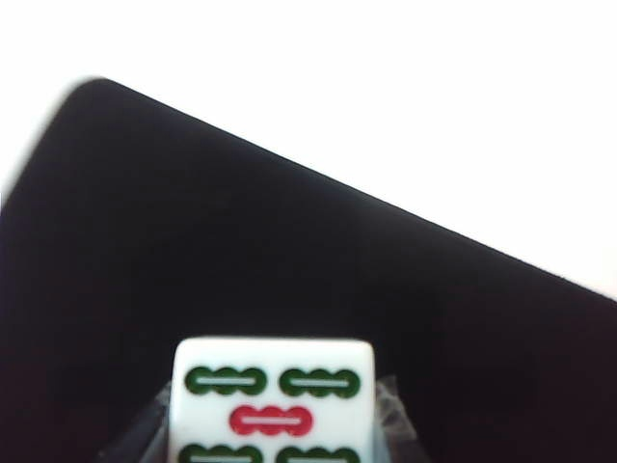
So how far away from us is the surface at (549, 426) in this picture, in centimeters?

About 16.7 cm from the camera.

Which is farther from the spot the photo was taken from, the surface at (22, 92) or the surface at (131, 371)?

The surface at (22, 92) is the farther one.

Let me know the depth of the surface at (547, 347). (Unit: centimeters)

That's 17.3 cm.

How far away from the viewer does the surface at (536, 55) sit, in centimeters?

Somewhere near 20.4 cm.

From the surface at (549, 426), how far is the surface at (536, 55), in centimeters?

Estimated: 16.1 cm.

Tell me how far into the scene the surface at (479, 34) sits, measured from the camera. (Unit: centimeters)

Maybe 20.6 cm.

distance camera the surface at (177, 390)
(Unit: centimeters)

9.4 cm.

